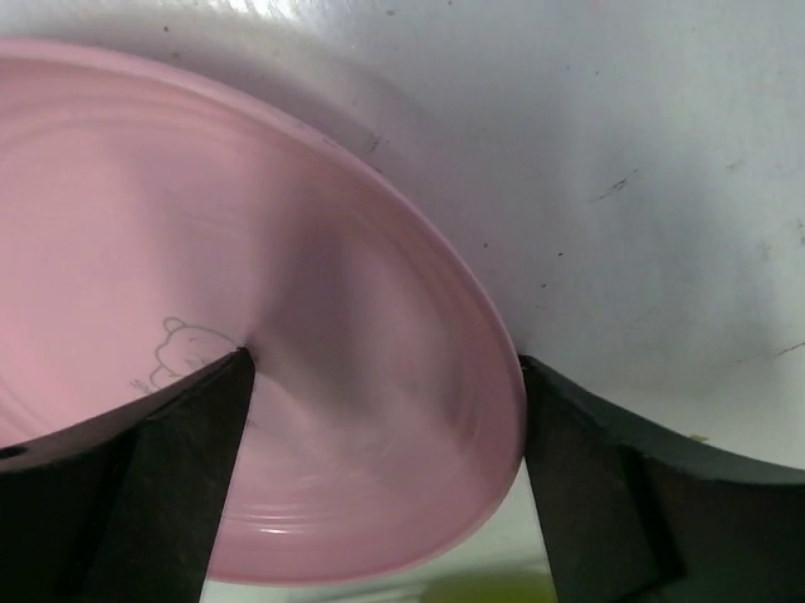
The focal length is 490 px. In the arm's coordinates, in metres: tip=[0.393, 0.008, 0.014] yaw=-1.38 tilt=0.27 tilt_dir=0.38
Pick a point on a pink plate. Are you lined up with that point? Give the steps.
Pink plate: pixel (183, 225)
Spot straight below the gripper: (381, 363)
Error right in the image ~ -0.049 m
Error up in the image ~ 0.045 m
Image right, in the arm's axes = (cos(yaw), sin(yaw)) = (cos(-1.38), sin(-1.38)) = (0.190, -0.982)
Image up, in the arm's axes = (-sin(yaw), cos(yaw)) = (0.982, 0.190)
Move = error right * image right + error up * image up = -0.049 * (0.190, -0.982) + 0.045 * (0.982, 0.190) = (0.035, 0.057) m
Target = tip + move = (0.393, 0.008) + (0.035, 0.057) = (0.428, 0.065) m
Length of the move = sqrt(0.035**2 + 0.057**2) = 0.067 m
Lined up (within 0.02 m)? 0.067 >= 0.02, so no
